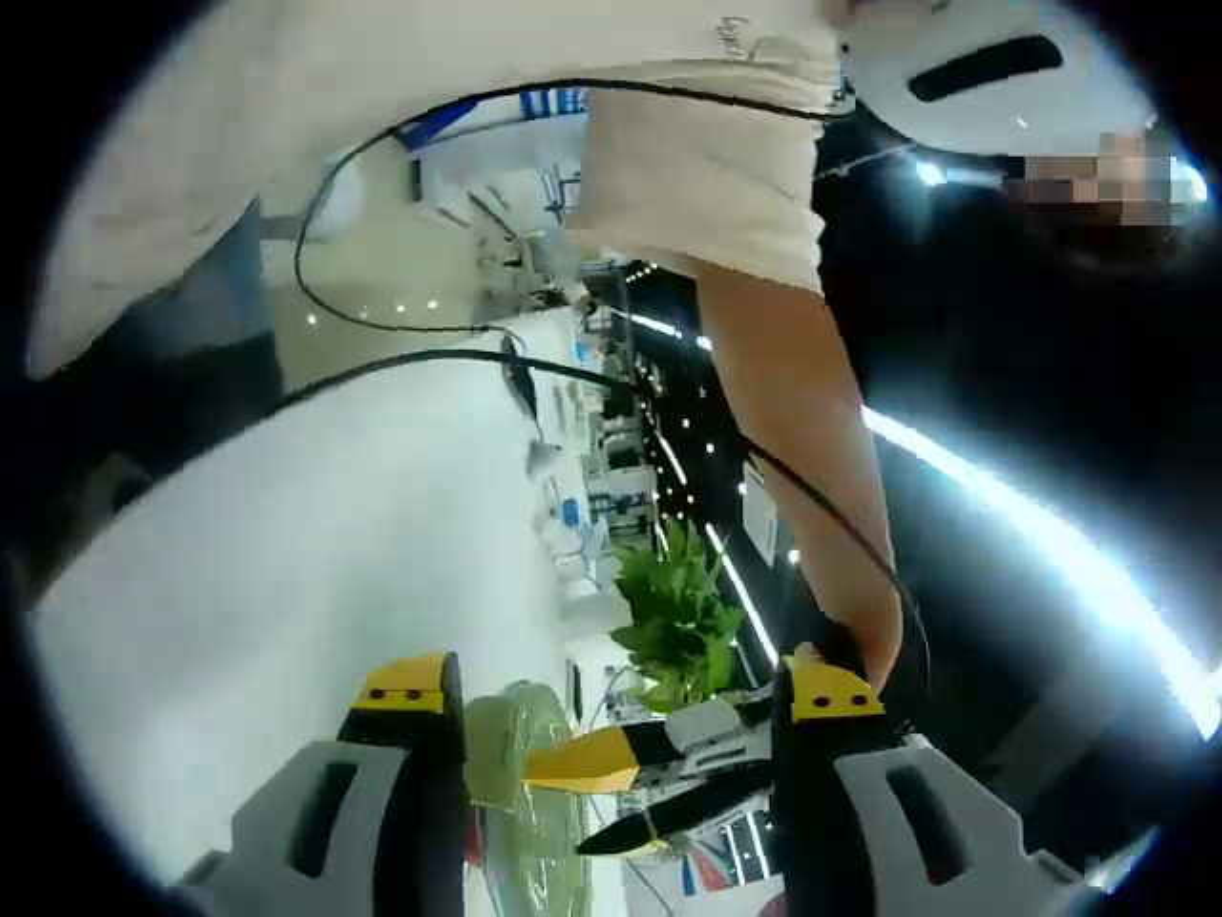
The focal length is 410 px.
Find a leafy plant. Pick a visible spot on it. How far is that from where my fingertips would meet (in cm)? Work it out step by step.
Where the fingertips would meet: at (668, 638), depth ≈ 12.8 cm
Leafy plant: at (680, 631), depth ≈ 61.8 cm
Ahead = object depth - fingertip depth = 61.8 - 12.8 = 49.0 cm
Right of the fingertips ≈ 6.3 cm
Down from the fingertips ≈ 19.9 cm
Total distance = sqrt(ahead^2 + right^2 + down^2) = sqrt(49.0^2 + 6.3^2 + 19.9^2) = 53.3 cm
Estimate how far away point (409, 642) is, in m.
0.198
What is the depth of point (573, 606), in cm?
73.4
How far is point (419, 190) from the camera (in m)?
1.466
